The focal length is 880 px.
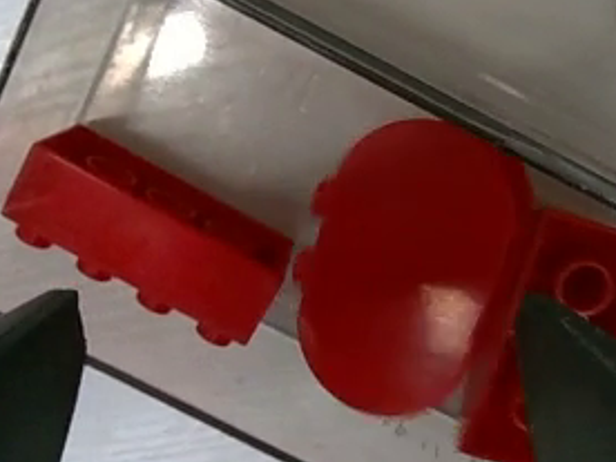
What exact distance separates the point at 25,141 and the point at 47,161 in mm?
38

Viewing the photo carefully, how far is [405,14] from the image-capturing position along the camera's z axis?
21.4 cm

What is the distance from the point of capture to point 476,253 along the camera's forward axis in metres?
0.19

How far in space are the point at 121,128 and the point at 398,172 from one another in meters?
0.08

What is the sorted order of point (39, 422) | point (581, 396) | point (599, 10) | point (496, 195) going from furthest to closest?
point (599, 10) > point (496, 195) > point (39, 422) > point (581, 396)

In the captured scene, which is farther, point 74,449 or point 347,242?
point 74,449

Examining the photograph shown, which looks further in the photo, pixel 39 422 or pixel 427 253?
pixel 427 253

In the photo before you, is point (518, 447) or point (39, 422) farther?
point (518, 447)

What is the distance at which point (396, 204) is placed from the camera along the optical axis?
0.19 m

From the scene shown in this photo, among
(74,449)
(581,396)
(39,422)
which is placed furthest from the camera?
(74,449)

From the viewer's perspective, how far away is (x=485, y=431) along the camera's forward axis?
7.95 inches

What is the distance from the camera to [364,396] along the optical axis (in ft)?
0.64

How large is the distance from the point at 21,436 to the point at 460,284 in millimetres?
100

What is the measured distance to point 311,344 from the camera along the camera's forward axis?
194 millimetres

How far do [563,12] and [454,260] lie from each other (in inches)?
2.80

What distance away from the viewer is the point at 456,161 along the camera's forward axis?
18.9 cm

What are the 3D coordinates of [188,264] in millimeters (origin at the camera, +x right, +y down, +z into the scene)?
(-27, 7, 198)

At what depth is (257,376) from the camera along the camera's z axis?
0.788 feet

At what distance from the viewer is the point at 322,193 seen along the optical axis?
0.20 m

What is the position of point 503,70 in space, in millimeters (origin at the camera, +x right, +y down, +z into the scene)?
(49, -40, 216)

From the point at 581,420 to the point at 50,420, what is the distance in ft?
0.26

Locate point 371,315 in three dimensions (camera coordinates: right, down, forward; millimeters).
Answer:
(14, 18, 192)

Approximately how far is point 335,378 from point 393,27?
87 mm
